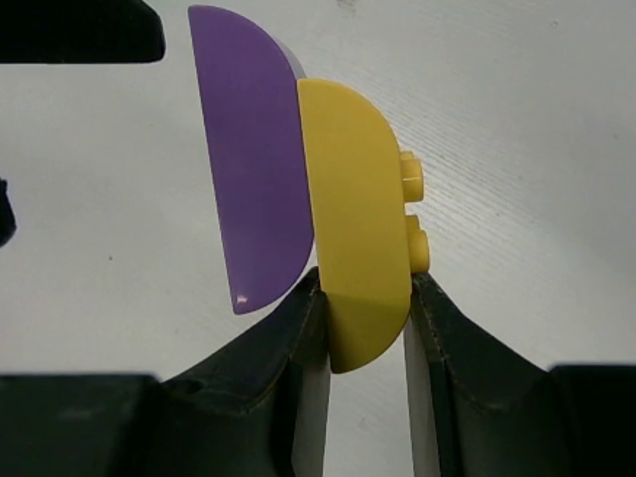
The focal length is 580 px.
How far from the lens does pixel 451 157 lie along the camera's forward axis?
1.111 ft

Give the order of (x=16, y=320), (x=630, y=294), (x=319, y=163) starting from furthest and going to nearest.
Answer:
(x=16, y=320)
(x=630, y=294)
(x=319, y=163)

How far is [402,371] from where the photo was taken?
320 mm

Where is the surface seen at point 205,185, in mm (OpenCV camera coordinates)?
(-73, -35, 385)

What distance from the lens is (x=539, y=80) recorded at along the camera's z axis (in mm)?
333

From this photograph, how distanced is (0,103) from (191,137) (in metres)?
0.173

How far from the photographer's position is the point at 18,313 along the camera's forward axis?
1.327ft

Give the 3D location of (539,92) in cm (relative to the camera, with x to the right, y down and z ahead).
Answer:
(13.4, -8.8, 33.1)

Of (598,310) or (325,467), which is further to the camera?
(325,467)

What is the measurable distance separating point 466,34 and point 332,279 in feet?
0.940

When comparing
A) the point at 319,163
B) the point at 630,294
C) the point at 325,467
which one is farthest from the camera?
the point at 325,467

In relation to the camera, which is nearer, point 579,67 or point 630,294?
point 630,294

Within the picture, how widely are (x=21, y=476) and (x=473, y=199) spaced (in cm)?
31.7

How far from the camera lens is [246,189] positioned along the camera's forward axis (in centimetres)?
12.0

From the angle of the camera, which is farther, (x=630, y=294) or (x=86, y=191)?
(x=86, y=191)

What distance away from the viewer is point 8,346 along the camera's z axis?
1.314 ft

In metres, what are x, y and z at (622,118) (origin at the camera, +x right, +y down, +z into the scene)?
(0.176, -0.069, 0.313)

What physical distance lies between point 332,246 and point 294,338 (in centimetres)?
2.8

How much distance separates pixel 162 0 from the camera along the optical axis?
1.426 ft

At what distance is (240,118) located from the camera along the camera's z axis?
11.6 centimetres

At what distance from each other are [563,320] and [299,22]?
10.26 inches

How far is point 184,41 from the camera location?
1.374 feet
